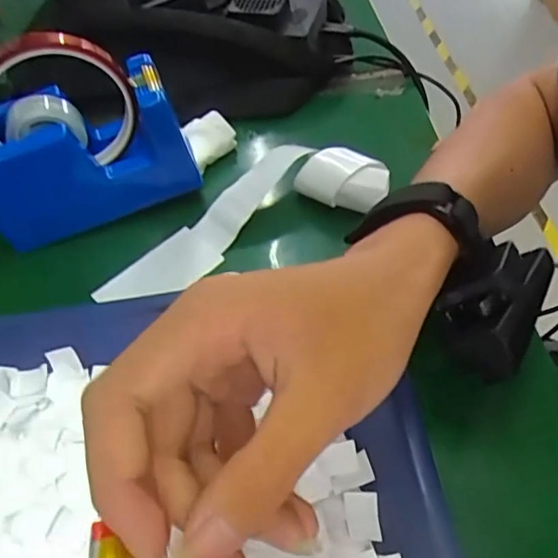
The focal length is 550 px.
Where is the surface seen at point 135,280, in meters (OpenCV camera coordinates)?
(-0.091, 0.001, 0.345)

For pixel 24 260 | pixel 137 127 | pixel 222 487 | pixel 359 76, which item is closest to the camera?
pixel 222 487

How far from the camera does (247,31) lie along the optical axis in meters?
0.421

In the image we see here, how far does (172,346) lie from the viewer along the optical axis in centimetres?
15.6

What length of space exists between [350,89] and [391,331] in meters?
0.319

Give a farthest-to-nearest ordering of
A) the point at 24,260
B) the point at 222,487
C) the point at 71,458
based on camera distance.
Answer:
1. the point at 24,260
2. the point at 71,458
3. the point at 222,487

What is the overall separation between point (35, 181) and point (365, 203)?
7.98 inches

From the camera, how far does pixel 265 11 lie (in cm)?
41.9

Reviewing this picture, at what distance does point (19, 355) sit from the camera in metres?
0.292

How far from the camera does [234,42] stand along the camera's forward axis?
0.422 m

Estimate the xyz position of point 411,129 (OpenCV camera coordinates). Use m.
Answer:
(0.125, -0.141, 0.515)

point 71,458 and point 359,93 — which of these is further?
point 359,93

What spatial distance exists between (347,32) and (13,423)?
384 millimetres

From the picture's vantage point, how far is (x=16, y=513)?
0.245 metres

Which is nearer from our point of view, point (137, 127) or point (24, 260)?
point (137, 127)

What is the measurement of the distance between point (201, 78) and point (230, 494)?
1.112 ft

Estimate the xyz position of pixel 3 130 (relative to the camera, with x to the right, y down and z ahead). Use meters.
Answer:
(-0.160, -0.086, 0.315)

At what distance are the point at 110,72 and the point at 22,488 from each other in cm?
22.0

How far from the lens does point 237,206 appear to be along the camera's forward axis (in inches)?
14.18

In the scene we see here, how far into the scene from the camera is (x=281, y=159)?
1.222ft

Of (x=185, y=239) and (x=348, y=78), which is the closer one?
(x=185, y=239)

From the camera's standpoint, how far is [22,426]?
10.93 inches

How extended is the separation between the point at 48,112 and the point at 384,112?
0.289 metres
